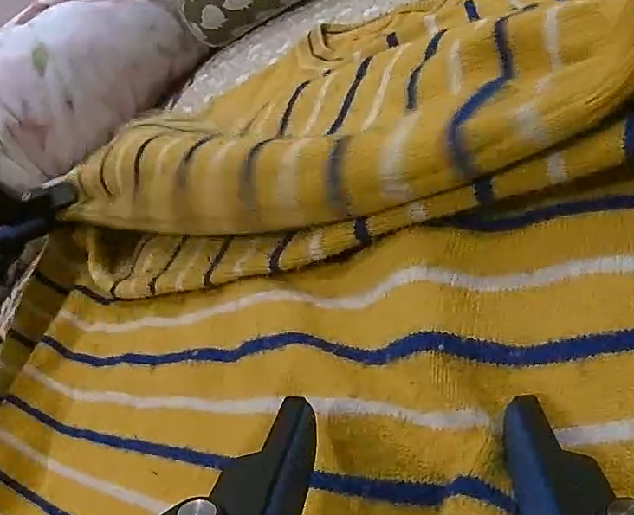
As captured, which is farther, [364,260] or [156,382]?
[156,382]

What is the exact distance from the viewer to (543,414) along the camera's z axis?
9.8cm

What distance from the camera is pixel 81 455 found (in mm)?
218

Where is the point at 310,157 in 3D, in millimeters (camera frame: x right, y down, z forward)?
(-3, -34, 179)

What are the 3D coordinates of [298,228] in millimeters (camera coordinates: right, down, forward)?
(-7, -11, 194)

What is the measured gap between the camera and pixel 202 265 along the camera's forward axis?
0.230 m

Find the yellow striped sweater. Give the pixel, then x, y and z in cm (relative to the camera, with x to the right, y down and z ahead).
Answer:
[504, 282], at (5.0, 0.7, 13.5)

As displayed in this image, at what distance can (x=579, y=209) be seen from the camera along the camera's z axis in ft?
0.431

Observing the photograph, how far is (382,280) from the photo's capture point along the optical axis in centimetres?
16.3

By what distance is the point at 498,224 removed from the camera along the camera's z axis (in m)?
0.146

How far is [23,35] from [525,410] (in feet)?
2.276

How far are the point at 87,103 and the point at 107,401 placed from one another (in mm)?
479

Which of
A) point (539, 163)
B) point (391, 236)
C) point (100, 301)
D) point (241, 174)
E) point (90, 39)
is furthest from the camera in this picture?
point (90, 39)

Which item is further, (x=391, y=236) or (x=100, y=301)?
(x=100, y=301)

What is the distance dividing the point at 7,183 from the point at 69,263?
30.9 centimetres

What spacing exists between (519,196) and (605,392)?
0.218 feet

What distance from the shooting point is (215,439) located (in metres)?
0.170

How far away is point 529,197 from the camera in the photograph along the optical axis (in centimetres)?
14.4
